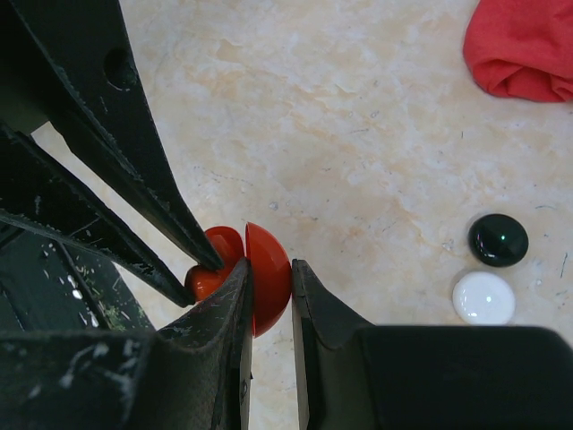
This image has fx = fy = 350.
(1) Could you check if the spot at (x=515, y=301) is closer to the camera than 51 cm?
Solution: Yes
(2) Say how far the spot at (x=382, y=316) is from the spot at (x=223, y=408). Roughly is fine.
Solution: Approximately 28 cm
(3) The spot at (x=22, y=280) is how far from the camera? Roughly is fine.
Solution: Approximately 36 cm
